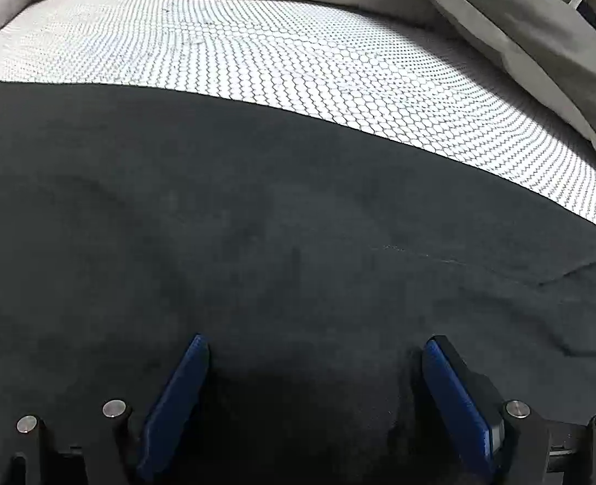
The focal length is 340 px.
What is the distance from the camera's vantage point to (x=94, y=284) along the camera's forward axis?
12.6 cm

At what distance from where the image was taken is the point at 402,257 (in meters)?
0.156

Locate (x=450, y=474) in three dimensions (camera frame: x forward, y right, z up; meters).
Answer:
(0.094, 0.056, -0.086)

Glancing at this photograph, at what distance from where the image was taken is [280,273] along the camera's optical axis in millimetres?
142

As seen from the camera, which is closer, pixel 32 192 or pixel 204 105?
pixel 32 192

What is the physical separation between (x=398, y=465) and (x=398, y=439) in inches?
0.41

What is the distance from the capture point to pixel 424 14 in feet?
1.451

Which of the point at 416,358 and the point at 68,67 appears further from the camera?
the point at 68,67

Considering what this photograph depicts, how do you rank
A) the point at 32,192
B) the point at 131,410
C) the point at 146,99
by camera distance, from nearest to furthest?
the point at 131,410 → the point at 32,192 → the point at 146,99

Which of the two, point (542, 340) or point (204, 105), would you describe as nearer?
point (542, 340)

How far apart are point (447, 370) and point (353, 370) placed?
1.59 inches

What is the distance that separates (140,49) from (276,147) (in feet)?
0.762

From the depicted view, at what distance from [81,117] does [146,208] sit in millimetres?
111

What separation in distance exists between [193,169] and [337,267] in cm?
9.2

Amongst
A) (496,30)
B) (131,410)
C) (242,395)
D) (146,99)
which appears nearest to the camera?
(131,410)

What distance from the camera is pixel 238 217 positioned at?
0.157 meters

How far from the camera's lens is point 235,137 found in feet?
0.625

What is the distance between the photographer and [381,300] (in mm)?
140

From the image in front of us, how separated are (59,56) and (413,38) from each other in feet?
1.629

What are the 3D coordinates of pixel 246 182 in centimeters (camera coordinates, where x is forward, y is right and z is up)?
(17.0, -2.7, 3.1)

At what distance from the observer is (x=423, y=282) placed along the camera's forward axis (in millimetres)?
148

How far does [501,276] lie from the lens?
0.513 ft

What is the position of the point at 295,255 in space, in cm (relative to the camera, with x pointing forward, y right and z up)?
(14.9, -0.1, -0.6)
